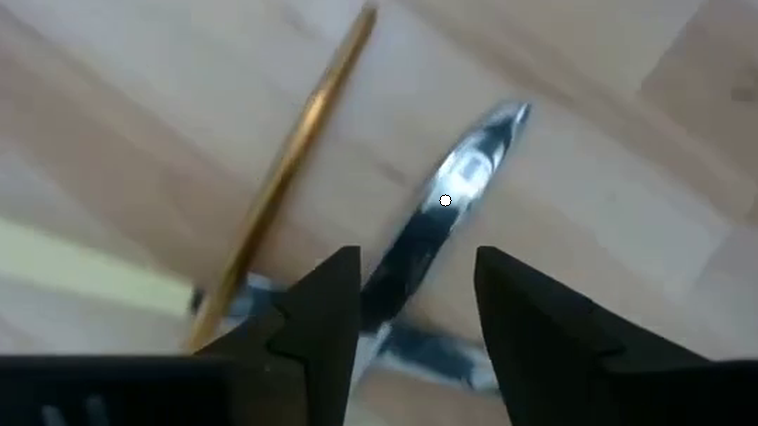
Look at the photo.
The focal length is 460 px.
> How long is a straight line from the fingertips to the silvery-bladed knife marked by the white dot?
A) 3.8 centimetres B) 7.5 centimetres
A
